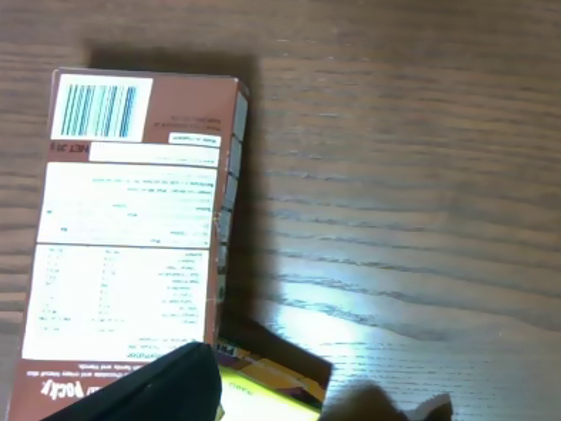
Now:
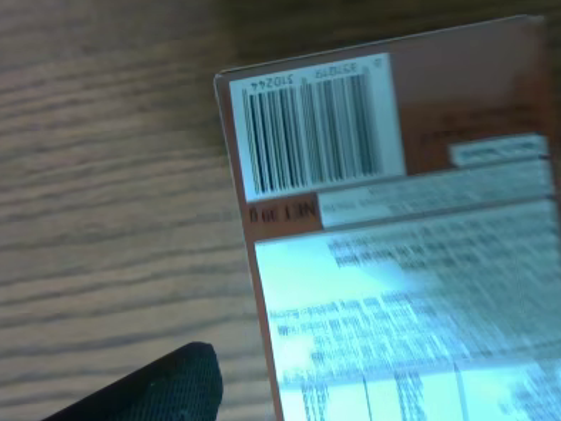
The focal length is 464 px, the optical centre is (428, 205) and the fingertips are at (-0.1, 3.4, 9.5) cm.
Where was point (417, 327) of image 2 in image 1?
[125, 223]
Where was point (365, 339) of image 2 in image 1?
[94, 224]
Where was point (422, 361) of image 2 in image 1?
[122, 241]
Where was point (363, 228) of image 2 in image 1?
[110, 164]
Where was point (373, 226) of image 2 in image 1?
[116, 165]
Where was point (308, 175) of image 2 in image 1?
[89, 131]
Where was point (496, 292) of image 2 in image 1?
[172, 210]
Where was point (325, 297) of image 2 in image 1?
[78, 198]
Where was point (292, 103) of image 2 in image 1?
[92, 93]
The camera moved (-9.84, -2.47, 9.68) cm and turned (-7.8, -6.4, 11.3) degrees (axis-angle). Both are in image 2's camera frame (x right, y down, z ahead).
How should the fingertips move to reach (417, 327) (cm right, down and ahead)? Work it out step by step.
In image 1: (125, 223)
Lens distortion: small
With the camera's turn undone = (125, 223) rotated by (7.8, 6.4, -11.3) degrees = (198, 211)
Parallax in x = 198 − 417 = -219 px
Pixels from centre = 198 − 428 = -230 px
Depth = (focal length × move right − pixels from centre × move ahead) ÷ parallax = (464 × (-9.84) − (-230) × 9.68) ÷ (-219) = (-4565.76 − (-2226.4)) ÷ (-219) = -2339.36 ÷ (-219) = 10.7 cm
Right of the camera = (x − centre x) × depth ÷ focal length = (417 − 428) × 10.7 ÷ 464 = -0.3 cm
Down from the camera = (y − centre y) × depth ÷ focal length = (327 − 205) × 10.7 ÷ 464 = 2.8 cm
Offset = (right, down, depth) − fingertips = (-0.3, 2.8, 10.7) − (-0.1, 3.4, 9.5) = (-0.2, -0.6, 1.2) cm
Between the fingers? maybe
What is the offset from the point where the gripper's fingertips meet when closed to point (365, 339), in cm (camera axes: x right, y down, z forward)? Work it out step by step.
In image 1: (94, 224)
Lens distortion: small
With the camera's turn undone = (94, 224) rotated by (7.8, 6.4, -11.3) degrees = (172, 218)
Parallax in x = 172 − 365 = -193 px
Pixels from centre = 172 − 428 = -256 px
Depth = (focal length × move right − pixels from centre × move ahead) ÷ parallax = (464 × (-9.84) − (-256) × 9.68) ÷ (-193) = (-4565.76 − (-2478.08)) ÷ (-193) = -2087.68 ÷ (-193) = 10.8 cm
Right of the camera = (x − centre x) × depth ÷ focal length = (365 − 428) × 10.8 ÷ 464 = -1.5 cm
Down from the camera = (y − centre y) × depth ÷ focal length = (339 − 205) × 10.8 ÷ 464 = 3.1 cm
Offset = (right, down, depth) − fingertips = (-1.5, 3.1, 10.8) − (-0.1, 3.4, 9.5) = (-1.4, -0.3, 1.3) cm
Between the fingers? maybe
